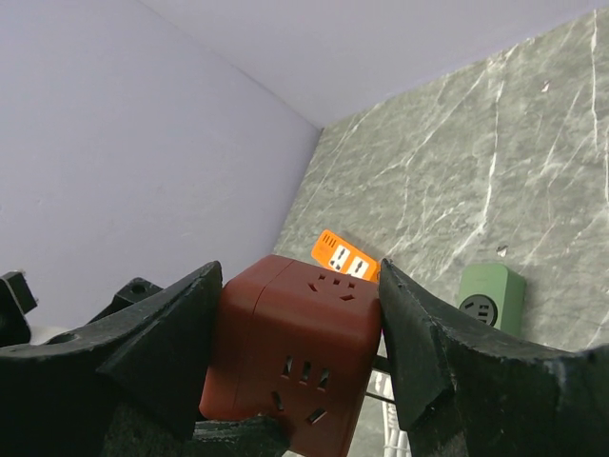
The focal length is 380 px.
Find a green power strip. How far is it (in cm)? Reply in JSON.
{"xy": [491, 290], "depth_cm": 32.4}
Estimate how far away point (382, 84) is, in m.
0.66
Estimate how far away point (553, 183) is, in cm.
35.3
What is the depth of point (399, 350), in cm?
11.2
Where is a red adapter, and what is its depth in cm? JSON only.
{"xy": [297, 338], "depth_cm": 12.1}
